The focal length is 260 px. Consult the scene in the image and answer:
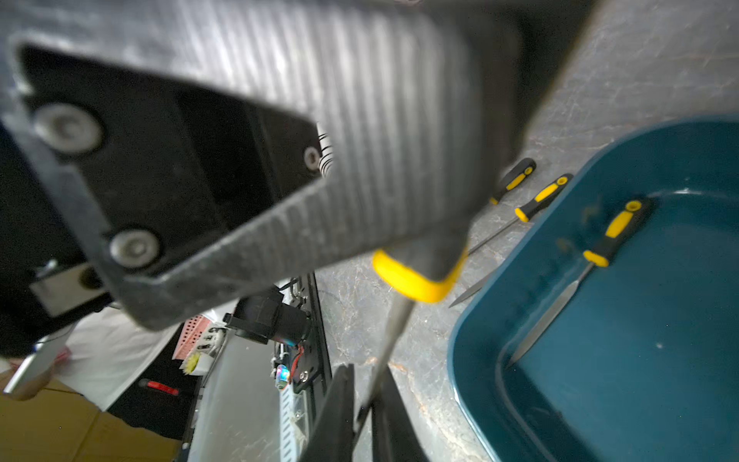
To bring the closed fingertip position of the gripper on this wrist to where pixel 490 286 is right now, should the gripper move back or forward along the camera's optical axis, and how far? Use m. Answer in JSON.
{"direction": "forward", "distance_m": 0.120}

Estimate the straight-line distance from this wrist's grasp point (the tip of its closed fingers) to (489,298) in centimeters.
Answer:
16.3

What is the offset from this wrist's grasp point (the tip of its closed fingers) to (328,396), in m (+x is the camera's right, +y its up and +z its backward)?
(-0.011, 0.005, 0.019)

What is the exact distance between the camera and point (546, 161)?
304 millimetres

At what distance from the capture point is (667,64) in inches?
10.13

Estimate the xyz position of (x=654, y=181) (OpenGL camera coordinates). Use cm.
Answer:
(23.4, 3.6, -20.6)

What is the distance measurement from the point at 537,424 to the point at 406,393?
0.131 metres

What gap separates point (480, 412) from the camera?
0.191m

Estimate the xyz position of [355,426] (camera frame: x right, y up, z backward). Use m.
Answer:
(-0.002, -0.059, -0.083)

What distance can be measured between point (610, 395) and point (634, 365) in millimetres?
26

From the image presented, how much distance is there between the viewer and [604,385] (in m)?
0.186

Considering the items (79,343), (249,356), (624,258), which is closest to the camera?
(624,258)

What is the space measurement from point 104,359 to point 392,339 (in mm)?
1272

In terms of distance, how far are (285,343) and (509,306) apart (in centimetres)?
37.8

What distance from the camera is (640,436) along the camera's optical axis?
0.540 feet

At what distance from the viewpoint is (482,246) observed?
0.312m

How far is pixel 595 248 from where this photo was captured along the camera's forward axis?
0.216 meters

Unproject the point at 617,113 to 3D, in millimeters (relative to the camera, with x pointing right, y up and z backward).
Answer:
(267, 113, -269)

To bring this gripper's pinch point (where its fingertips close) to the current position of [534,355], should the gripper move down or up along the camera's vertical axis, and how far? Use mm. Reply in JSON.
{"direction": "down", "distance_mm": 50}

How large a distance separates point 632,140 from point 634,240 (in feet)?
0.248

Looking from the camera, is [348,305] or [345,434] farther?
[348,305]

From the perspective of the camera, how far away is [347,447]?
0.063 meters

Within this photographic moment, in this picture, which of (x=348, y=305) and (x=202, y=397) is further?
(x=202, y=397)

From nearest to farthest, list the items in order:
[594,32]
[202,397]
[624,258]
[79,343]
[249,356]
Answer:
1. [624,258]
2. [594,32]
3. [249,356]
4. [202,397]
5. [79,343]

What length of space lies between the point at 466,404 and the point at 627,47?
0.403 meters

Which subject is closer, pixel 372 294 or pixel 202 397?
pixel 372 294

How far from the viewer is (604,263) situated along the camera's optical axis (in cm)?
21.0
